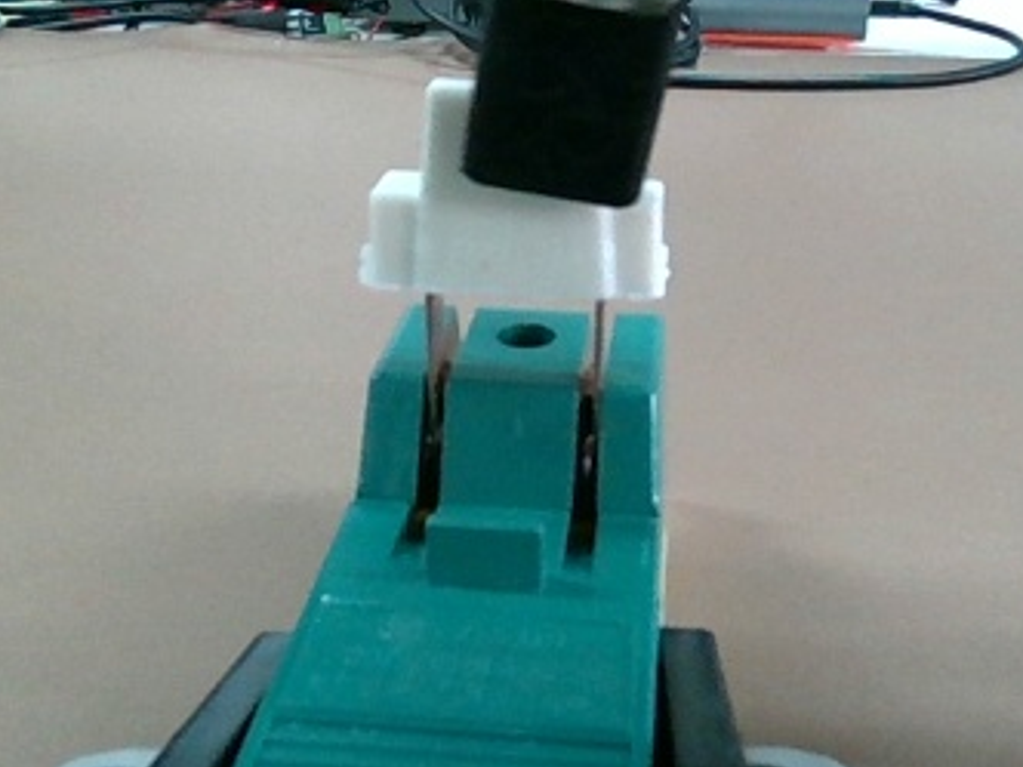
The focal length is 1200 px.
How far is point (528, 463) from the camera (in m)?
0.163
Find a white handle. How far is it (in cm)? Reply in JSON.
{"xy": [513, 235], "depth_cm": 14.6}
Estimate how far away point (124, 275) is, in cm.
33.1
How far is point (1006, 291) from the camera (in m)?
0.323
